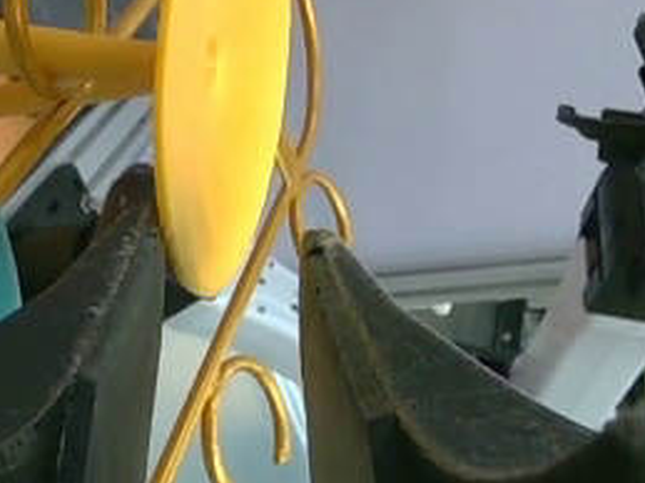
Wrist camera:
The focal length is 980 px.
closer: pixel (514, 399) or pixel (90, 255) ... pixel (514, 399)
closer: pixel (546, 168) or pixel (349, 364) ... pixel (349, 364)
closer: pixel (494, 53) or pixel (591, 272) ... pixel (591, 272)
depth at pixel (26, 369) (millimetres) ... 85
3D distance between pixel (591, 272) and pixel (90, 255) (millimetres) ... 442
